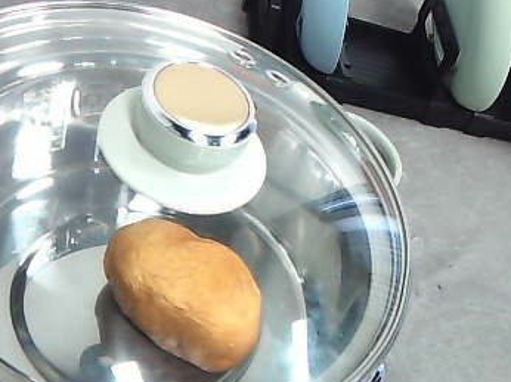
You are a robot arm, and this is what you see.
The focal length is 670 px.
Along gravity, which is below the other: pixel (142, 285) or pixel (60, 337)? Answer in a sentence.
Pixel (60, 337) is lower.
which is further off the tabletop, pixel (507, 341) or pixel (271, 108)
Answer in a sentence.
Pixel (271, 108) is higher.
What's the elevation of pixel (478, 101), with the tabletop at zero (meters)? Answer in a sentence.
Its height is 0.05 m.
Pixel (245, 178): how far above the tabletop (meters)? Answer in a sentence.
It's 0.18 m up.
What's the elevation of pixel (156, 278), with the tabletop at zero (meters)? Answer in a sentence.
It's 0.10 m up.
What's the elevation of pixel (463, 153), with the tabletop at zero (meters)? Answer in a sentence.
It's 0.00 m up.
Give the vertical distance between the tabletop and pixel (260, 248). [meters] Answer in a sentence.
Its height is 0.05 m.
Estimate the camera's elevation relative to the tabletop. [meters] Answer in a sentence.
It's 0.37 m up.
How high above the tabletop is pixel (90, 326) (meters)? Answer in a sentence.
Its height is 0.04 m.
